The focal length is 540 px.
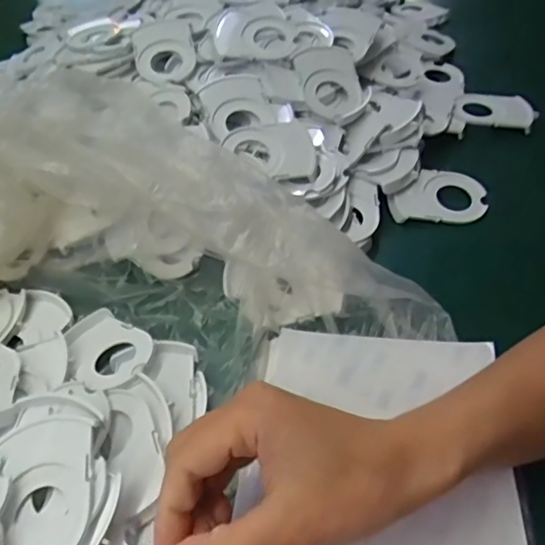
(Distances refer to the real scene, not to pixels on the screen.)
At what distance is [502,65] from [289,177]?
44.1 cm

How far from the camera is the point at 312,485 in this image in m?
0.224

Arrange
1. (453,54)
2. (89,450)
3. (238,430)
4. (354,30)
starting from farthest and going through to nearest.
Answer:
(453,54) > (354,30) > (89,450) > (238,430)

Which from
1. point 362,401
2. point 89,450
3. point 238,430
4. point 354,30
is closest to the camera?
point 238,430

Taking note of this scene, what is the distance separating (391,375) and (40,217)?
0.284 meters

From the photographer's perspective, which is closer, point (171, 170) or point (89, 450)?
point (89, 450)

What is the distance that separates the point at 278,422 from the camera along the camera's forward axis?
0.231m

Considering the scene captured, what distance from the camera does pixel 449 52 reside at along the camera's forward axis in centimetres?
65.3

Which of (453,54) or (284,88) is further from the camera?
(453,54)

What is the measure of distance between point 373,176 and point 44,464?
32.4 centimetres

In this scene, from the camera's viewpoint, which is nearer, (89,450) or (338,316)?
(89,450)

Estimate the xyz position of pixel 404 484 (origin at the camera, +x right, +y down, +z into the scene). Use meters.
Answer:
(0.055, 0.090, 0.236)

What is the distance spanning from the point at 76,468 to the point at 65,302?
15.4 cm

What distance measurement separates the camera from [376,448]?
0.775 ft

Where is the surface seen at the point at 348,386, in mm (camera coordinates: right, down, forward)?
(48, 72, 346)

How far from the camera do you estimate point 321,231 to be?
1.235 feet

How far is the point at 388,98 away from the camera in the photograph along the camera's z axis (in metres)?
0.486

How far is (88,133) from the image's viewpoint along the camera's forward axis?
0.411m

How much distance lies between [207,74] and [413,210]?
217mm

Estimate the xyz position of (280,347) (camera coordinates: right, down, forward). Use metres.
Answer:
(0.005, 0.050, 0.363)

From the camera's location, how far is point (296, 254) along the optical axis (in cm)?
36.6

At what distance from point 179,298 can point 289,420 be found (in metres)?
0.186

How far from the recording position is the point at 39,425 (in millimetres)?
299
